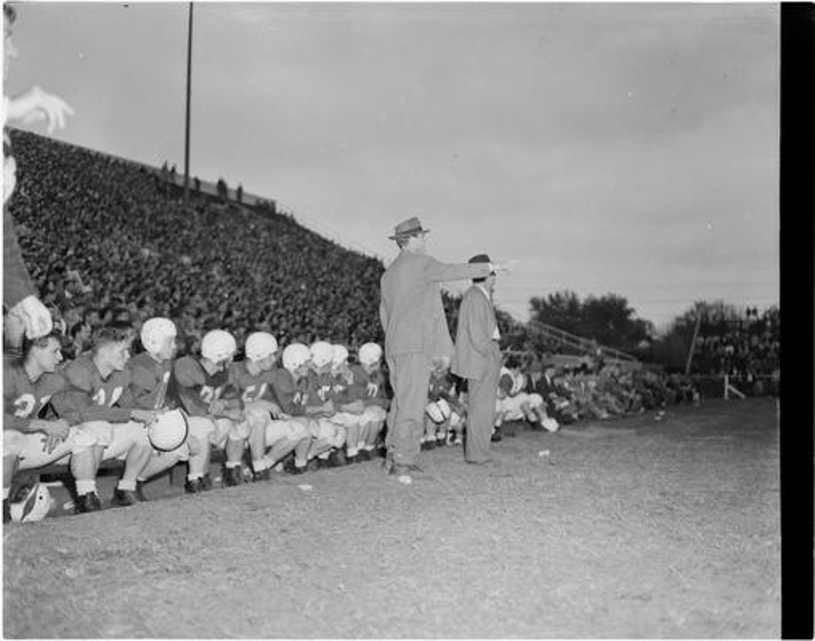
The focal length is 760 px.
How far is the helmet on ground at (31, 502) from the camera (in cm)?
484.0
